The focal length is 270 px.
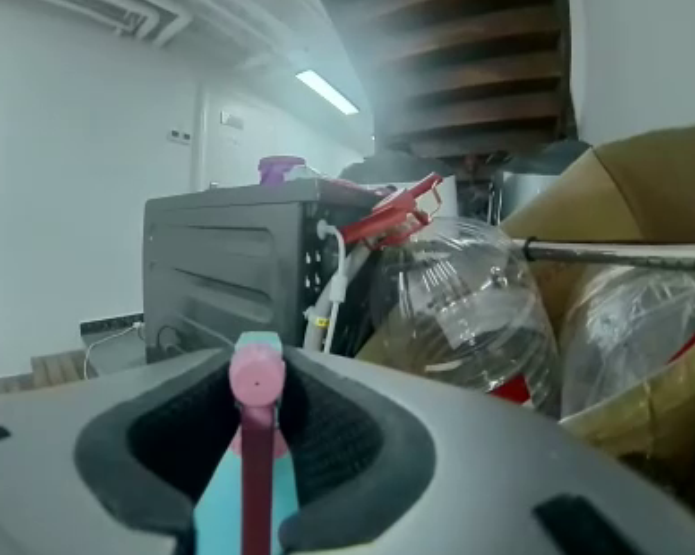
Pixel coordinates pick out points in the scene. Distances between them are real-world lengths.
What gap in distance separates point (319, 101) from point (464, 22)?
2152mm

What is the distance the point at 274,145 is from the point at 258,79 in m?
0.720

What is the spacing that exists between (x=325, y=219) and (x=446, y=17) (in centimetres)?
157.5

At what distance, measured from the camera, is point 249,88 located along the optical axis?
205.9 cm

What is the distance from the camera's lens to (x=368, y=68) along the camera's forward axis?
136.7cm

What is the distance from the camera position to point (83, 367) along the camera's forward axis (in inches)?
41.58

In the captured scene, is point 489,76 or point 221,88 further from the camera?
point 221,88

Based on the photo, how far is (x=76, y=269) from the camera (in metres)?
1.128

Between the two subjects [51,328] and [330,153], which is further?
[330,153]

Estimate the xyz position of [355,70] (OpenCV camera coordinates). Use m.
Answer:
(0.124, -1.236, 1.384)

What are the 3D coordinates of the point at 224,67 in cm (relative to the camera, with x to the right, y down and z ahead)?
(-99.6, -186.7, 175.6)

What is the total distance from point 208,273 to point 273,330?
0.166m

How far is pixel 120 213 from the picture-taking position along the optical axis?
1319 millimetres

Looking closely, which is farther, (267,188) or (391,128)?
(391,128)

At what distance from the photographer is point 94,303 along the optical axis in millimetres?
1267

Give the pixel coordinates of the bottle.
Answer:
[244,525]

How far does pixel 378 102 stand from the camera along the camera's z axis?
5.179 feet

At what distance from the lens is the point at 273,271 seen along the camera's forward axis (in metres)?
0.365
